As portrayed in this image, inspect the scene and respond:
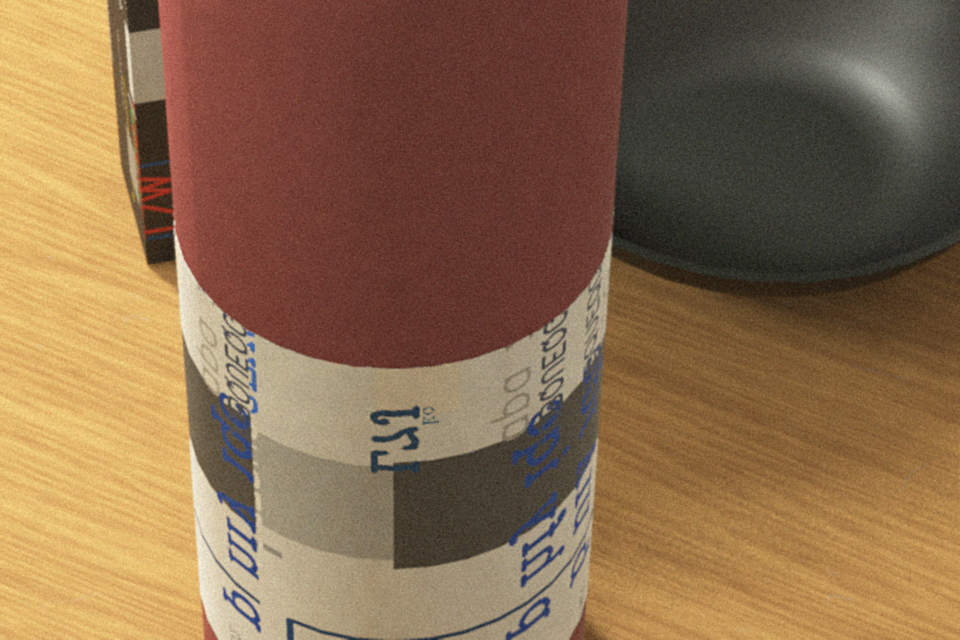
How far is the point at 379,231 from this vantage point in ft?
1.94

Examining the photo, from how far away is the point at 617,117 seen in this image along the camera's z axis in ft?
2.02

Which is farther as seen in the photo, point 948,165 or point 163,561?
point 948,165

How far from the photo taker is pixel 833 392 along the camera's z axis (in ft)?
2.70

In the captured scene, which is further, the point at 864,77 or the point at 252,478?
the point at 864,77

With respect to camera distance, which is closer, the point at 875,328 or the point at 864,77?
the point at 875,328

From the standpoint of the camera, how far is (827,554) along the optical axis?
31.00 inches

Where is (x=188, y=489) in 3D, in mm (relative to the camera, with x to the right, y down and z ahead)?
(-72, 42, 798)

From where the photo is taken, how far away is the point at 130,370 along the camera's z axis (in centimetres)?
82.4

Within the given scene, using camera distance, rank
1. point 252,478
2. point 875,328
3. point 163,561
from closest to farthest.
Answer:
point 252,478 < point 163,561 < point 875,328

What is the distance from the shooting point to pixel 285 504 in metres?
0.66

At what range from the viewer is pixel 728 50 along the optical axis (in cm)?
90.2

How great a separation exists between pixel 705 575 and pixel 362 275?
0.21 meters

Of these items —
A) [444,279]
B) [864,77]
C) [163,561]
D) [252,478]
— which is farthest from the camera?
[864,77]

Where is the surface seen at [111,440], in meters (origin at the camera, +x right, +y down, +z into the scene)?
(-0.092, 0.030, 0.808)

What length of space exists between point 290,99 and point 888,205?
0.33m

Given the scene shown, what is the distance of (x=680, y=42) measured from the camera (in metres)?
0.90

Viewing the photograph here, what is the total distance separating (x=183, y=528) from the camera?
0.79 m

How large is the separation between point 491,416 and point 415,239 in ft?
0.18

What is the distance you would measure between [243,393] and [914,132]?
29.9 centimetres

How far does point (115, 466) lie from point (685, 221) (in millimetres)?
168

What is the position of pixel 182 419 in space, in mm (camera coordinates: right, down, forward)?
(-75, 25, 813)

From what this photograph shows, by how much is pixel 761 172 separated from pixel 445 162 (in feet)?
1.00
